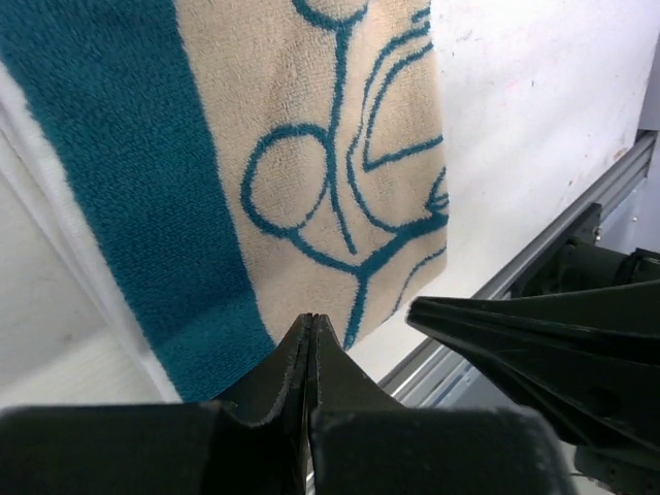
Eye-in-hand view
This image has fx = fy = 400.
Measured from the camera, the point at 407,358 is 0.324 m away.
The z-distance from the camera to the point at 138,76 is 0.121 m.
As the crow flies, the point at 138,76 to the point at 594,51 is 0.413 m.
Comparing the point at 295,285 and the point at 546,256, the smaller distance from the camera belongs to the point at 295,285.
Measured in 3D, the distance from the point at 357,349 to the point at 138,79 is 0.207 m.
The point at 594,51 is at a depth of 0.370 m.
The point at 138,79 appears at a camera distance of 0.121 m.
